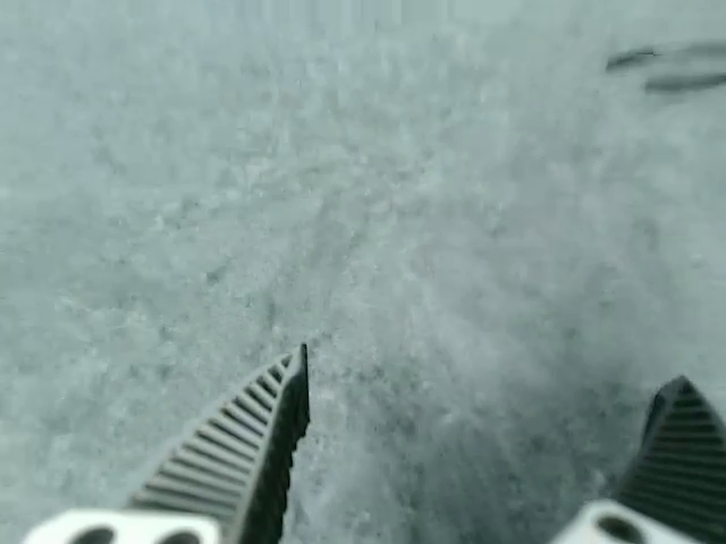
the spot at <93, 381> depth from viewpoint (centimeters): 18.7
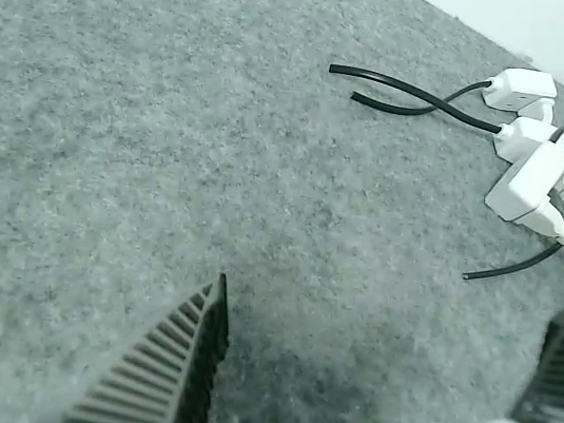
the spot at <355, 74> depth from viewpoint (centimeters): 30.4
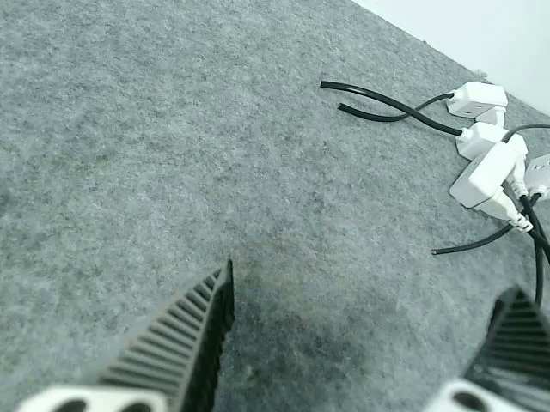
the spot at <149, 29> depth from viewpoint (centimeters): 25.1
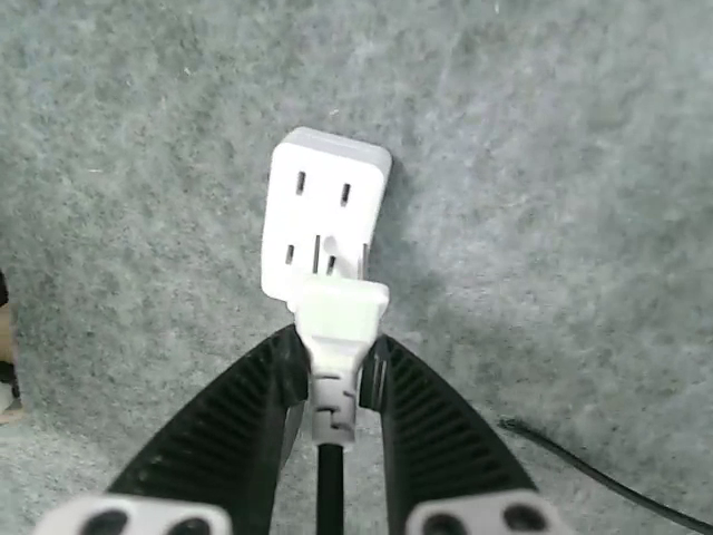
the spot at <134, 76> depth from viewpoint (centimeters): 14.4
